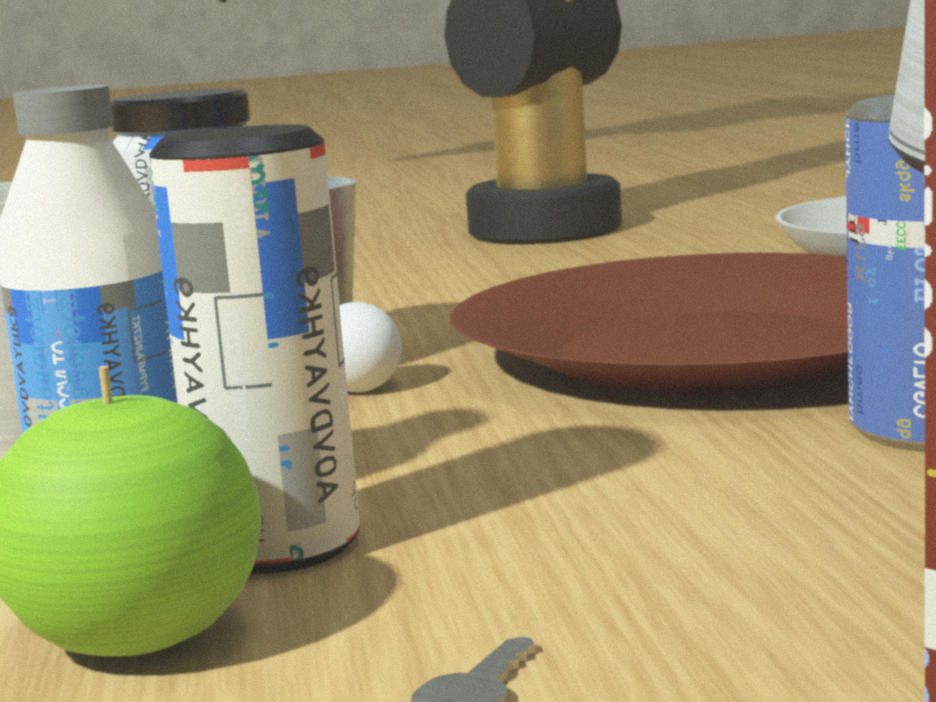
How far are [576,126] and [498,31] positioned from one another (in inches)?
3.38

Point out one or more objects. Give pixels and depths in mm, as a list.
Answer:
- can (262,323): 450 mm
- ball (369,346): 659 mm

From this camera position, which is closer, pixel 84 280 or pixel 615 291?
pixel 84 280

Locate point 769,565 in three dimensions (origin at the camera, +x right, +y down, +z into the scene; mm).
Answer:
(89, 63, 450)

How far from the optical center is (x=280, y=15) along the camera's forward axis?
3533mm

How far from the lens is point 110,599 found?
38.8cm

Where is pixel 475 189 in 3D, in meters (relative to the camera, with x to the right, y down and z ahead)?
(0.005, -0.112, 1.059)

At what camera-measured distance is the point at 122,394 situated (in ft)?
1.605

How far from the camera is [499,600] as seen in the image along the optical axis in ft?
1.440

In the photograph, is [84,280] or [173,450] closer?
[173,450]

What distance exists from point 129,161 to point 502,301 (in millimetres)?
205

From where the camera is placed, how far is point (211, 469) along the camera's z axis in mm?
402

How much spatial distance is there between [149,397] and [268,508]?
2.33 inches

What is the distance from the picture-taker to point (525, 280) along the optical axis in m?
0.780

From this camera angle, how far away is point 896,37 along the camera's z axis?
3.307 metres

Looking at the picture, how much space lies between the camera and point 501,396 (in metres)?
0.656

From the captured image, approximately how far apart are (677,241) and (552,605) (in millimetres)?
599

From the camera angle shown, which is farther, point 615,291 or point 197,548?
point 615,291
